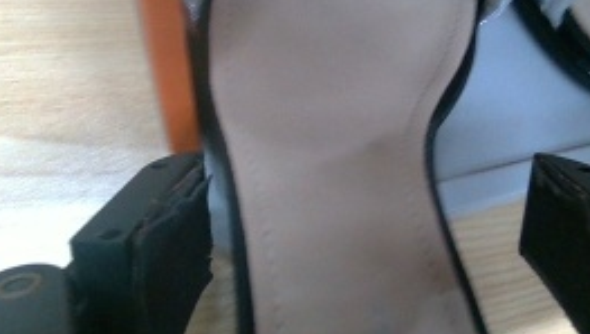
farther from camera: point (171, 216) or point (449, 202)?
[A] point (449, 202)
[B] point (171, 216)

A

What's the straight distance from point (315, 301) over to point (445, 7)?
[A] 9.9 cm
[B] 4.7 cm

A

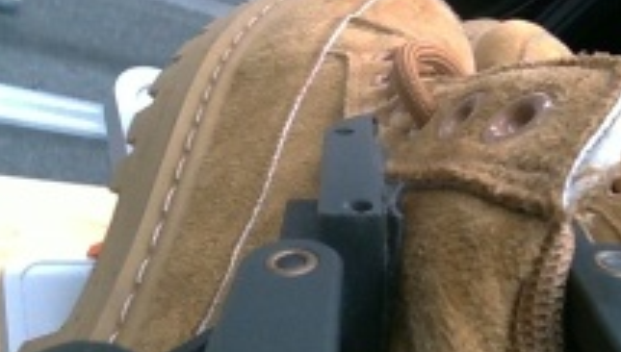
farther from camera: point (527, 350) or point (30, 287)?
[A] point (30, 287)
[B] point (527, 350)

A

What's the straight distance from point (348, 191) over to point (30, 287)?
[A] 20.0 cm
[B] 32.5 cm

B

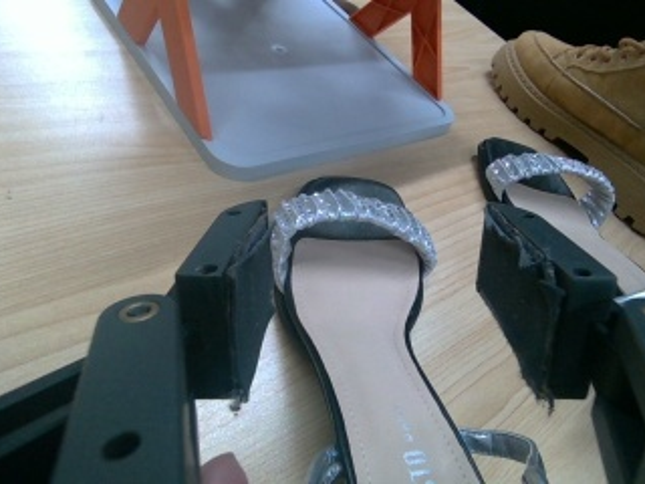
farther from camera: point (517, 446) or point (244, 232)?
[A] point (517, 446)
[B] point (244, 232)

A

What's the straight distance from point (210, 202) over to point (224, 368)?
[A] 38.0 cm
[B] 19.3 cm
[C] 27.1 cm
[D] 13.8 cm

B

